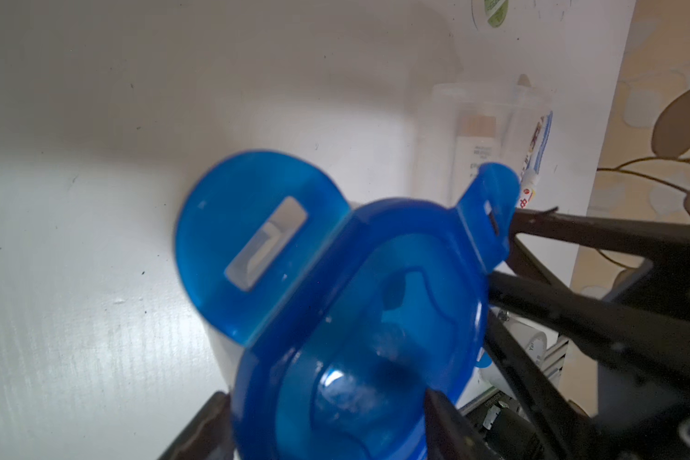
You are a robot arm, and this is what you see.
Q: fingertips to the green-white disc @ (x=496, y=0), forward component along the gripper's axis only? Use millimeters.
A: Roughly 290 millimeters ahead of the tips.
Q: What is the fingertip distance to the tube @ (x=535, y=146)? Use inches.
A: 16.6 inches away.
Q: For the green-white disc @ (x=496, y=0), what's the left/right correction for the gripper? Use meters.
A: 0.161 meters to the right to line up with the green-white disc @ (x=496, y=0).
